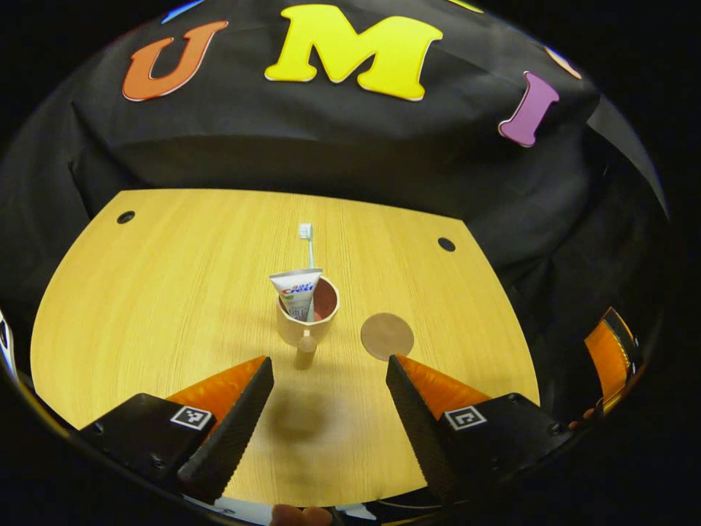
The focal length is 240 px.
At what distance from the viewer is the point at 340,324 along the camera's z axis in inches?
12.47

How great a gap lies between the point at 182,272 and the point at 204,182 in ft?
0.955

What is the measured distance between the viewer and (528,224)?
61.7 centimetres

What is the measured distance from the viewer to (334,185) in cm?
52.0

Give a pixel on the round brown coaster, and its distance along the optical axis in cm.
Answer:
(387,335), 32.1 cm

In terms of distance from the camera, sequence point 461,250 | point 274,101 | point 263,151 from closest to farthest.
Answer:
point 274,101 → point 263,151 → point 461,250

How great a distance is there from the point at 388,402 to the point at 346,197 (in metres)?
0.497

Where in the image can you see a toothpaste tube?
(296, 291)

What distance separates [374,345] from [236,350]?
188mm

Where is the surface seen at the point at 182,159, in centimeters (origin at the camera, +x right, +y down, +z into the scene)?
(-38.3, -27.6, 37.7)

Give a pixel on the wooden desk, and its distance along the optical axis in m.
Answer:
(161, 292), 0.261 m

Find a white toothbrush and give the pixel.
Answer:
[307,234]

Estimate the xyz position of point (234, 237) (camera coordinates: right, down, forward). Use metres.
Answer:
(-0.212, -0.055, 0.381)

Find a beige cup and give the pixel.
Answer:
[306,319]

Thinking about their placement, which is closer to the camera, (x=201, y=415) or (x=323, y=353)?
(x=201, y=415)

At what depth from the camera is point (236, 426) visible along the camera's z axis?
0.221 ft

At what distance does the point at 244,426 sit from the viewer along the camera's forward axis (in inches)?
2.98

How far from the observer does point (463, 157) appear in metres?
0.476

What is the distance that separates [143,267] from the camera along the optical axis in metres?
0.274

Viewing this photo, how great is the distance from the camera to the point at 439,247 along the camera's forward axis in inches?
20.32

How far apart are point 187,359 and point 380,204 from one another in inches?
21.90
